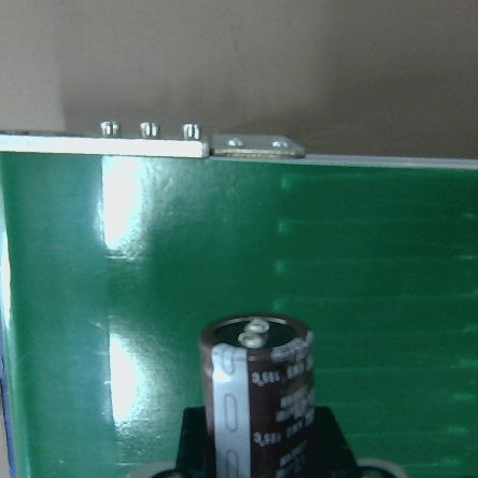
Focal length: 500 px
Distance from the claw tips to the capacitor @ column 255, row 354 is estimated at 0.047 m.
